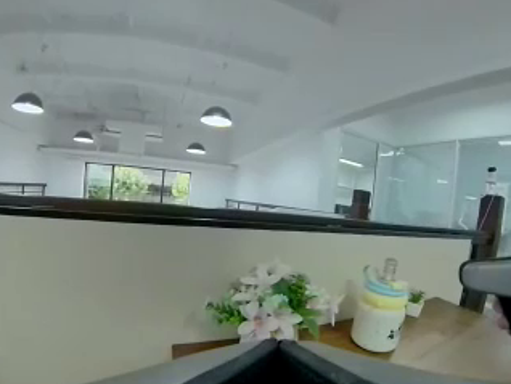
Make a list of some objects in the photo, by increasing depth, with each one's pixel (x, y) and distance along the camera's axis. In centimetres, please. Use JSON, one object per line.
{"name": "small potted plant", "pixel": [275, 301], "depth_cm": 39.8}
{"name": "small potted plant", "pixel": [413, 309], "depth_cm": 69.3}

